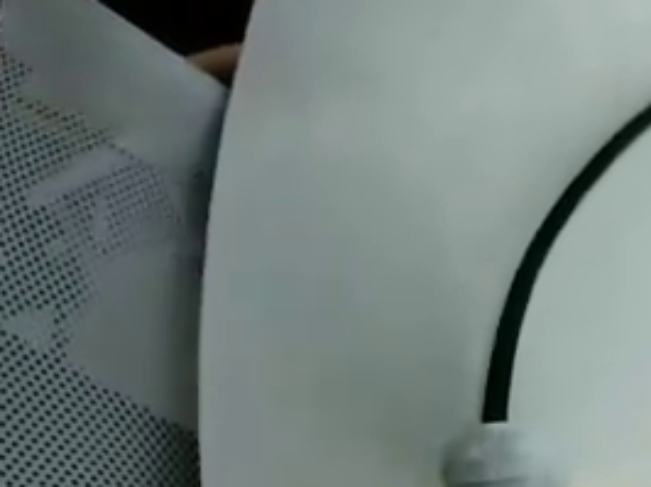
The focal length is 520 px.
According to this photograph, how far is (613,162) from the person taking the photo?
0.152m

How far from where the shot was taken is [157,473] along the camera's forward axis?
0.594ft

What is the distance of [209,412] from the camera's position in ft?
0.563

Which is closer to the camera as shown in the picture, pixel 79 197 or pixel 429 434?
pixel 429 434

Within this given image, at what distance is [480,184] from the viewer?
0.171 metres

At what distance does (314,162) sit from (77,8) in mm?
154

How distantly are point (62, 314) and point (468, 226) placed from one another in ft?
0.524

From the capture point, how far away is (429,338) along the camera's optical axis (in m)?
0.151

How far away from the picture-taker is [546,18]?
0.668 feet

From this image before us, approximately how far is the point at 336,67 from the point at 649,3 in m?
0.153

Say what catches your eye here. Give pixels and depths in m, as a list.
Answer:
- gland [500, 485]: 0.105 m

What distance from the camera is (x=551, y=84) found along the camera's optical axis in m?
0.182

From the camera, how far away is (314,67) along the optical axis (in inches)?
9.82

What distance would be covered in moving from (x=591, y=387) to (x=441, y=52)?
15.9cm

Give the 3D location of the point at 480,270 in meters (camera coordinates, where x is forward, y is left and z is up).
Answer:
(0.154, -0.048, -0.008)

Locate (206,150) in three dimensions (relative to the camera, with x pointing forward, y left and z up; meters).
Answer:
(0.260, 0.063, 0.047)

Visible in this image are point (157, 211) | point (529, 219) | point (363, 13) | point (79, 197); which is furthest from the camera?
point (363, 13)

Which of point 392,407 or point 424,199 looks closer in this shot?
point 392,407
